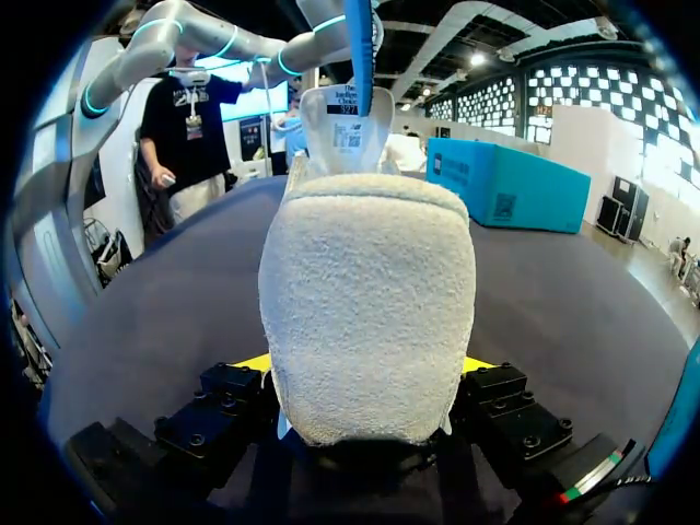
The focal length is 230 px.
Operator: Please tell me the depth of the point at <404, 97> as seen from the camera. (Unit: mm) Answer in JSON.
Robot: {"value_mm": 5929}
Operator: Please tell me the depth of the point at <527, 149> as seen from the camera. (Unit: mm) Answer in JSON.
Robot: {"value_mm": 4447}
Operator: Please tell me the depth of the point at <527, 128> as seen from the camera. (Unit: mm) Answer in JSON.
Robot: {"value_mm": 4234}
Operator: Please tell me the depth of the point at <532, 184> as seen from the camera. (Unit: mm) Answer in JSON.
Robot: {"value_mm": 304}
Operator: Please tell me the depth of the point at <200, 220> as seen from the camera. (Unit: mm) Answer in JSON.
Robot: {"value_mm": 415}
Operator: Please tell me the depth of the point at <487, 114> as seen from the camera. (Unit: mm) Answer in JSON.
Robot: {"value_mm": 5159}
